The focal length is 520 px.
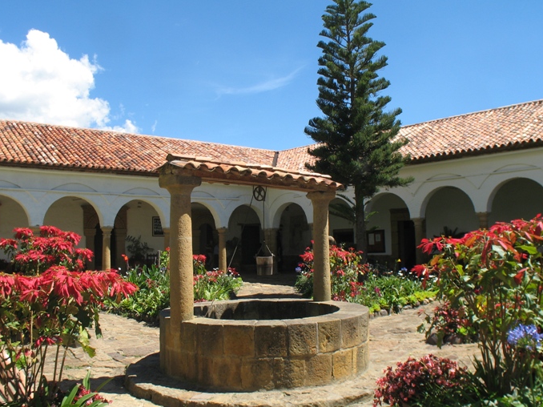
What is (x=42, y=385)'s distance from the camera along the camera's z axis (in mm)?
4021

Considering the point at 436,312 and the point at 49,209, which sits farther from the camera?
the point at 49,209

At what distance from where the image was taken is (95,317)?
4000 millimetres

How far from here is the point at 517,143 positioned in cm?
1272

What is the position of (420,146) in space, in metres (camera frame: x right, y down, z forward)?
(4.49, -1.73, 15.68)

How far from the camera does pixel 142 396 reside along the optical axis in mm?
5152

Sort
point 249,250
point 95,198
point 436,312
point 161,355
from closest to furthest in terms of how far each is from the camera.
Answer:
1. point 436,312
2. point 161,355
3. point 95,198
4. point 249,250

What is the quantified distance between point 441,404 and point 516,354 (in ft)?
2.00

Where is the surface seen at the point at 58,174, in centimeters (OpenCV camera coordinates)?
(-566, -78, 1406)

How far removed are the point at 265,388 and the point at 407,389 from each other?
1711 millimetres

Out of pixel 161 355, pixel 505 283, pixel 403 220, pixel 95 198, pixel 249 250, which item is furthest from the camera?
pixel 249 250

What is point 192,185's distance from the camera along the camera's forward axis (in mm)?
5584

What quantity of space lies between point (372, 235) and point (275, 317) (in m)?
12.0

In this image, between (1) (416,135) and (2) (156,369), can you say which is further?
(1) (416,135)

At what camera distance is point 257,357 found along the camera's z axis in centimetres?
495

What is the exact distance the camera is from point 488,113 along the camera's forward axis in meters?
16.3

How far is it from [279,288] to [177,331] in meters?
8.89

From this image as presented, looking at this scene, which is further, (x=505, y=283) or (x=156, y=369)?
(x=156, y=369)

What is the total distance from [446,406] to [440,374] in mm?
388

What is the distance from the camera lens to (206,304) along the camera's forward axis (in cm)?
671

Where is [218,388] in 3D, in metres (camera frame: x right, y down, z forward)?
(-0.51, 1.77, 5.02)

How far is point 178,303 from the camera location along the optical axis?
5.43 metres

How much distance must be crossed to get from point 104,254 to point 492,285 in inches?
498
